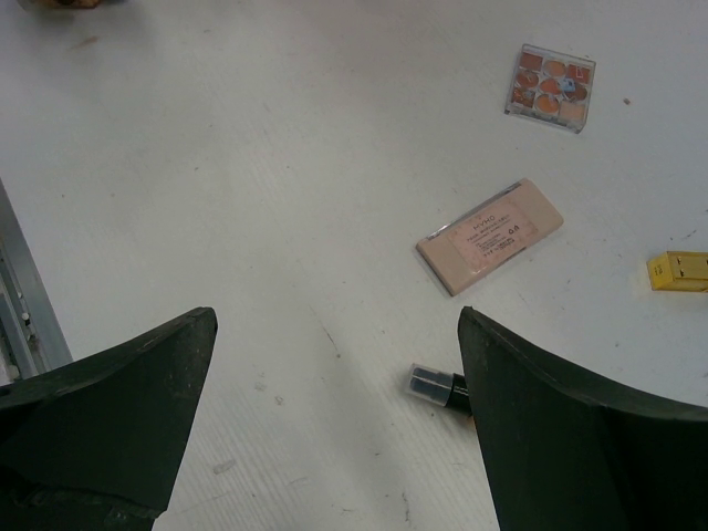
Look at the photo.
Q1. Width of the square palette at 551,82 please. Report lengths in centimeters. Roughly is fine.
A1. 7cm

